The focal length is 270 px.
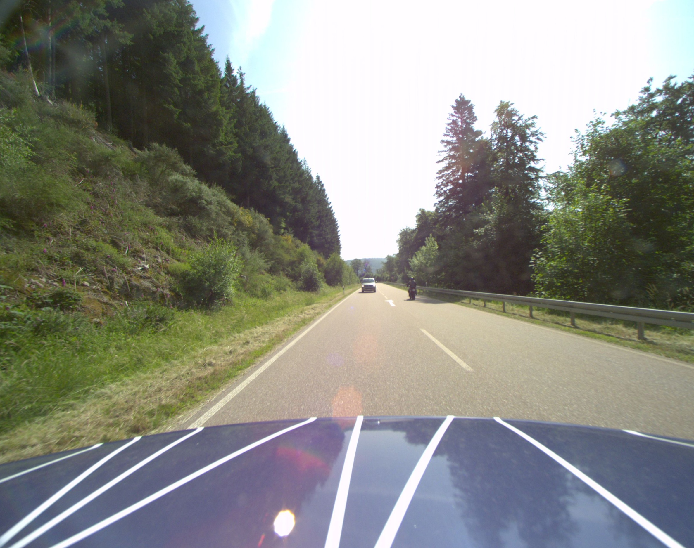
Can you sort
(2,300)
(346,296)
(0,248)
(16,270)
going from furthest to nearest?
(346,296) > (0,248) > (16,270) > (2,300)

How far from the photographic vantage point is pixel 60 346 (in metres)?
5.54

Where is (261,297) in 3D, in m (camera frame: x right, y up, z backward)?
(-5.42, -1.50, -17.20)

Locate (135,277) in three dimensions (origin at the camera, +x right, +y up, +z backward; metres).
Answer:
(-7.63, -0.15, -10.08)

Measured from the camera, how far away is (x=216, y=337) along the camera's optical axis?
28.5ft

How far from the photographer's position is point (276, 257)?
27.6 metres

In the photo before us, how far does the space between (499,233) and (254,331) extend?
807 inches

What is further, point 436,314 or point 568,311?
point 436,314

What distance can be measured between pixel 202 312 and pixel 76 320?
14.8ft

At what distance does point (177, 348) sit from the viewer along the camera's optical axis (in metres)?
6.09

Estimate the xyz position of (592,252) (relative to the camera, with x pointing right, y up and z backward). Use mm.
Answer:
(11786, 1005, -12193)

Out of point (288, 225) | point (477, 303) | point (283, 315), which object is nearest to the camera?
point (283, 315)

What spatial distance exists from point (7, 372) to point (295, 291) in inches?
840

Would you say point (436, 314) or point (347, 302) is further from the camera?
point (347, 302)

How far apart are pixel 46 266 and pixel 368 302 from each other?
15828mm

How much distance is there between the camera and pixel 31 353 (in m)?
4.85

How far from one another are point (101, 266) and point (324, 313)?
29.0ft

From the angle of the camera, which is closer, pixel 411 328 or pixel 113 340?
pixel 113 340

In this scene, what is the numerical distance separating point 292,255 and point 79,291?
24998 mm

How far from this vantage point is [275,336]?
817 centimetres

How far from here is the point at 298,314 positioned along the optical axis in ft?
43.7

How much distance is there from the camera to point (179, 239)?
15699 millimetres

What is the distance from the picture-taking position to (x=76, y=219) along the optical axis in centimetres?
1085
